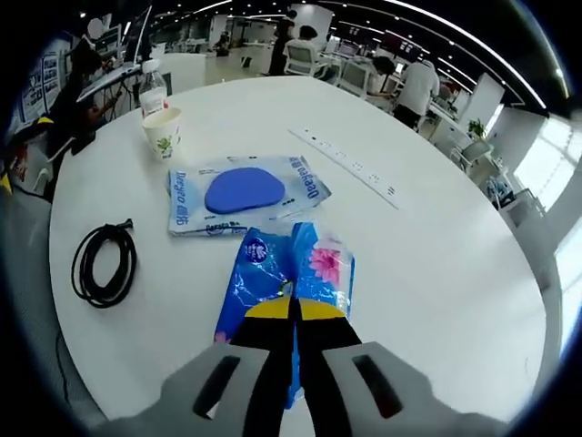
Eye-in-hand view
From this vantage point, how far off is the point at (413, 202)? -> 34.1cm
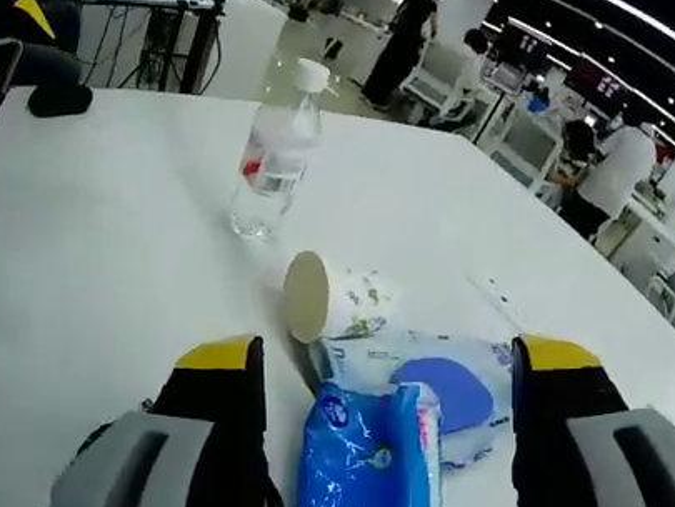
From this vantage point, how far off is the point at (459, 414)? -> 26.4cm
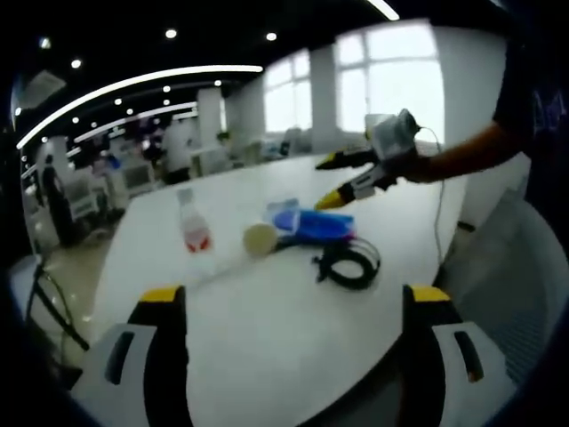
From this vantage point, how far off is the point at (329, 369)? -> 16.3cm
